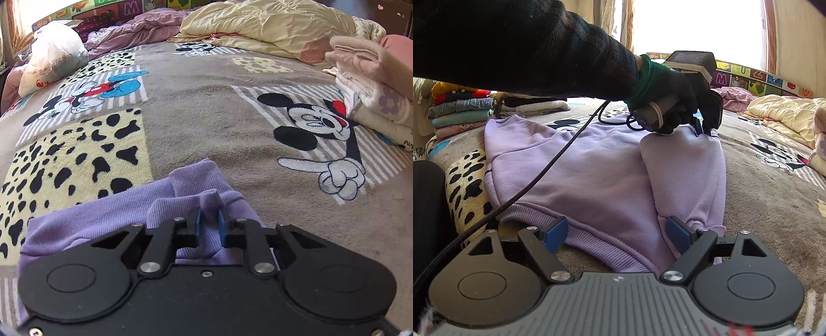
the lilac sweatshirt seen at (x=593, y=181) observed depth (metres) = 0.203
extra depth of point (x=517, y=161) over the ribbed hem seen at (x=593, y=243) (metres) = 0.087
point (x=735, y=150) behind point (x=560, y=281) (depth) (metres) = 0.308
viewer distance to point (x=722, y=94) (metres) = 1.120
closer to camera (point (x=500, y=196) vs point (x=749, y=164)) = point (x=500, y=196)
